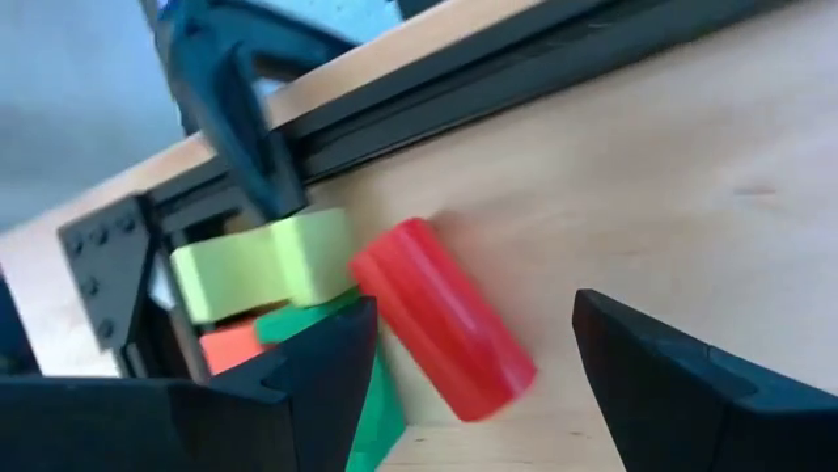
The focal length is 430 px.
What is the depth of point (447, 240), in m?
0.149
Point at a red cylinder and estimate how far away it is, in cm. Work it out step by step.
Position in the image: (444, 340)
Edges: (380, 236), (507, 403)
Size in pixels = √((507 - 380)² + (403 - 236)²) = 210 px
Real size ≈ 6.2 cm
Depth = focal length · real size / size in pixels = 430 · 6.2 / 210 = 12.7 cm
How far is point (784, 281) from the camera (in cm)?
11.3
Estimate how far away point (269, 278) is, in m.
0.156
